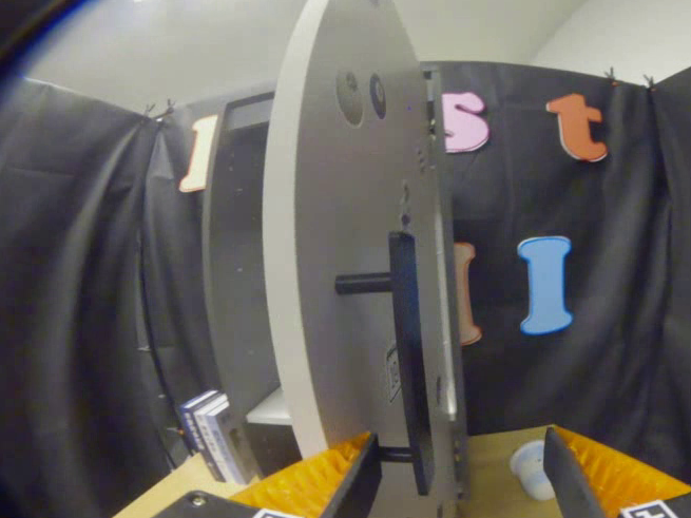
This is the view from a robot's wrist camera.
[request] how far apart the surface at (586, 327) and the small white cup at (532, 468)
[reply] about 541mm
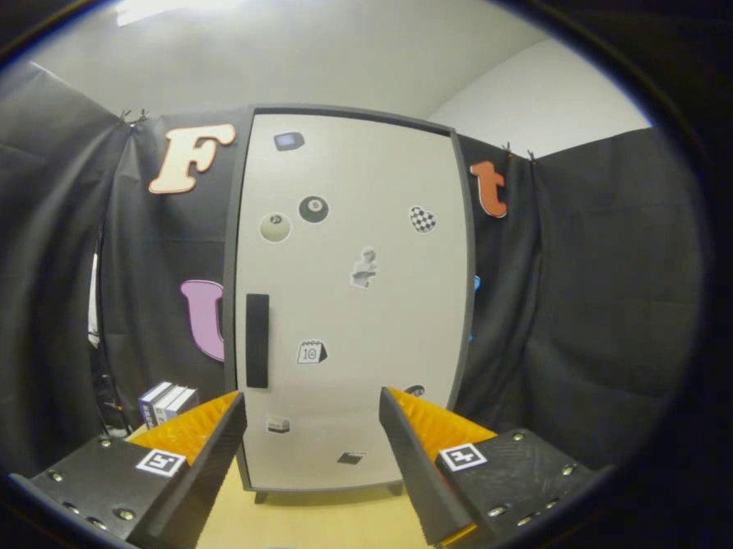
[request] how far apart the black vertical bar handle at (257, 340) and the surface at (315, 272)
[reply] about 132mm
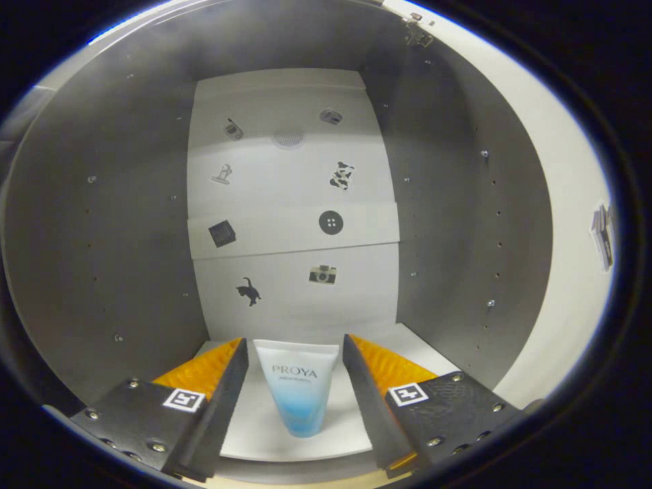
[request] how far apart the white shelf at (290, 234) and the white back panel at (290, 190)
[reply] about 83mm
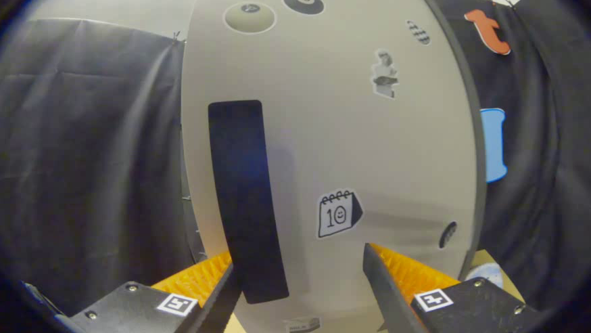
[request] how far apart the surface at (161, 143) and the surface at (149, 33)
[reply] about 642mm
